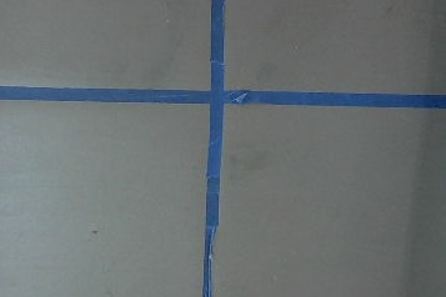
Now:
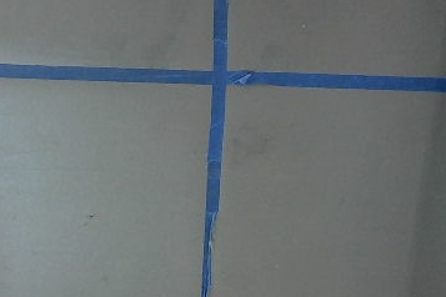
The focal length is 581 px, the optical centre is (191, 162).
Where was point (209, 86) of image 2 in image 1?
[207, 105]
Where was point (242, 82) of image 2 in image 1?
[239, 101]
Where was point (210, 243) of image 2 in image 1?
[210, 257]
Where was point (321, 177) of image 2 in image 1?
[316, 191]
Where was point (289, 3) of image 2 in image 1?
[282, 25]
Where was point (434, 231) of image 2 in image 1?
[426, 242]
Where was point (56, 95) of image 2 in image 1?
[61, 115]
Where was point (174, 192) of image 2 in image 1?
[175, 208]
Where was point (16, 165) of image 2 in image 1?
[23, 183]
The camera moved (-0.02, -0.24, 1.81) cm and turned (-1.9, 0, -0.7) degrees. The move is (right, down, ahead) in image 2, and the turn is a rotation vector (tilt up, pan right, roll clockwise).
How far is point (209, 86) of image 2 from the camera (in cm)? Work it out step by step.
In image 1: (207, 105)
Lens distortion: small
Corrected for the turn = (207, 105) rotated by (1.9, 0, 0.7) degrees = (208, 86)
Shift in x = 208 - 209 = -1 px, too small to triangulate
Estimated depth ≈ 42.2 cm
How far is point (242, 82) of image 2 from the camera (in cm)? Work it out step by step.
In image 1: (239, 101)
Lens distortion: small
Corrected for the turn = (239, 101) rotated by (1.9, 0, 0.7) degrees = (240, 82)
Shift in x = 240 - 242 = -2 px, too small to triangulate
Estimated depth ≈ 42.0 cm
